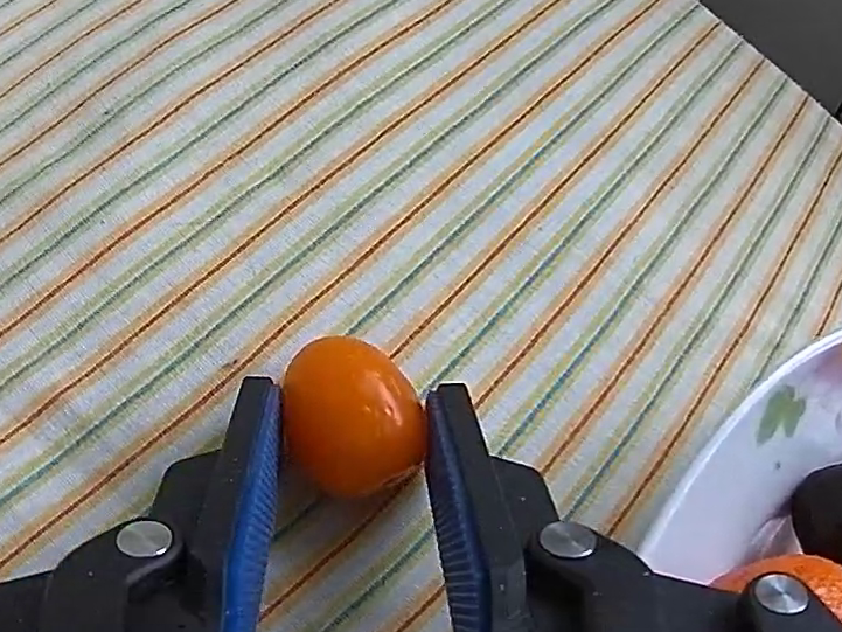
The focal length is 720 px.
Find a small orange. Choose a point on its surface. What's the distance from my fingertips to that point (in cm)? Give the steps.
Where the fingertips would meet: at (349, 419), depth ≈ 12.9 cm
Small orange: at (354, 430), depth ≈ 11.0 cm
Ahead = object depth - fingertip depth = 11.0 - 12.9 = -1.9 cm
Right of the fingertips ≈ 0.1 cm
Down from the fingertips ≈ -0.4 cm
Total distance = √(ahead² + right² + down²) = √((-1.9)² + 0.1² + (-0.4)²) = 1.9 cm
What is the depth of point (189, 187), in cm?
15.3
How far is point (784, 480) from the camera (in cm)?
10.9
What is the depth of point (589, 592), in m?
0.068
